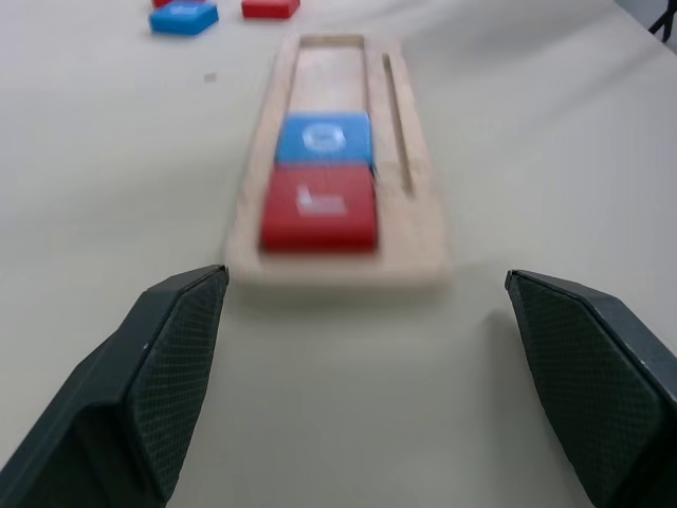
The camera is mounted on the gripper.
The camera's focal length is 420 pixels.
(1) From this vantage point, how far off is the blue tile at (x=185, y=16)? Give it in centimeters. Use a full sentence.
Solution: The blue tile at (x=185, y=16) appears at a camera distance of 23 centimeters.
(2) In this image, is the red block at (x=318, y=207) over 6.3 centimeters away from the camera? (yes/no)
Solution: yes
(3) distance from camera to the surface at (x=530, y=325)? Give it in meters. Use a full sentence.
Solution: Relative to the camera, the surface at (x=530, y=325) sits at a depth of 0.09 meters.
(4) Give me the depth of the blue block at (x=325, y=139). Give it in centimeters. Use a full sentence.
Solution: From where the picture was taken, the blue block at (x=325, y=139) is about 13 centimeters away.
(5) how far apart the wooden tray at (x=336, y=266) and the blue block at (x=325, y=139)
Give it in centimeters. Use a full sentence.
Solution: The direct distance between the wooden tray at (x=336, y=266) and the blue block at (x=325, y=139) works out to 5 centimeters.
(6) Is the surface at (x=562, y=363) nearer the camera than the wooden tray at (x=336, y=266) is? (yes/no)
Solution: yes
